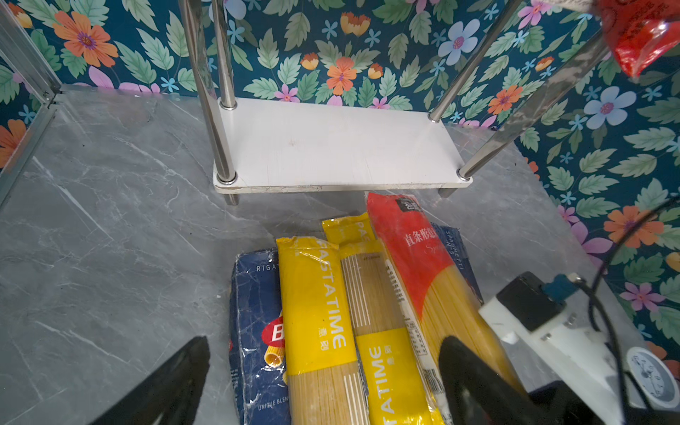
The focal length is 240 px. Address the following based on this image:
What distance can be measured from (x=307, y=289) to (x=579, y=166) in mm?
792

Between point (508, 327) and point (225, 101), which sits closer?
point (508, 327)

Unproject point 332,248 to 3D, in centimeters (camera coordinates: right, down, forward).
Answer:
(0.8, 4.4, 33.2)

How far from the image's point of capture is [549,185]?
2.265 ft

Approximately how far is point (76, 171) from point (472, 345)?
1.949 feet

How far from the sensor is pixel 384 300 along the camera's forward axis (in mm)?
349

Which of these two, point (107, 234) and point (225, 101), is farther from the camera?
point (225, 101)

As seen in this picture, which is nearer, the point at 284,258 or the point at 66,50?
the point at 284,258

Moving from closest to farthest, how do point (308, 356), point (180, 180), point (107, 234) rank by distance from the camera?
point (308, 356), point (107, 234), point (180, 180)

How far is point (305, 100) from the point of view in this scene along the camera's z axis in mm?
600

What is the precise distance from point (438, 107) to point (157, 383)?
62.9cm

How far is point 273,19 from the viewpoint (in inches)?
18.05

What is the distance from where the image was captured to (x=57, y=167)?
1.284 ft

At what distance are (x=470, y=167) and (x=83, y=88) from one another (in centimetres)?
80.4

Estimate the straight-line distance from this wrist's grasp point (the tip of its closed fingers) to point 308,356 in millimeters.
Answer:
195

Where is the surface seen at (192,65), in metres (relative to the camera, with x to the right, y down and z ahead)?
(-0.122, -0.128, 0.217)

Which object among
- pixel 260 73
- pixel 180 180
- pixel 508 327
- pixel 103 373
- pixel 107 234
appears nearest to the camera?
pixel 508 327

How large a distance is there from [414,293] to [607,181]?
0.708m

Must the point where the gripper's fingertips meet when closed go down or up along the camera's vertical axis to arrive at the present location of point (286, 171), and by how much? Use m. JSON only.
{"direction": "up", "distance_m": 0.119}

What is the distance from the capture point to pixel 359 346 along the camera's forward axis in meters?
0.323

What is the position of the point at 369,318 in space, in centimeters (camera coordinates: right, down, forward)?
(6.0, 13.7, 33.7)

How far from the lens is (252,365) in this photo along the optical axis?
0.883ft

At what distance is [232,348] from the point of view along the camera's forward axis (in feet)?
0.922

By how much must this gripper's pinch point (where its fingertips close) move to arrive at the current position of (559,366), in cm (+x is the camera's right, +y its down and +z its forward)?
(16.2, 4.7, 7.0)

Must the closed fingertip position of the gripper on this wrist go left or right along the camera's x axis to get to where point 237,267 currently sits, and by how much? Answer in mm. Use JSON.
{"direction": "left", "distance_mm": 113}

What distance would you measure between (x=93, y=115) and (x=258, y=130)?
1.061ft

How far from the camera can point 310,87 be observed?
57.5cm
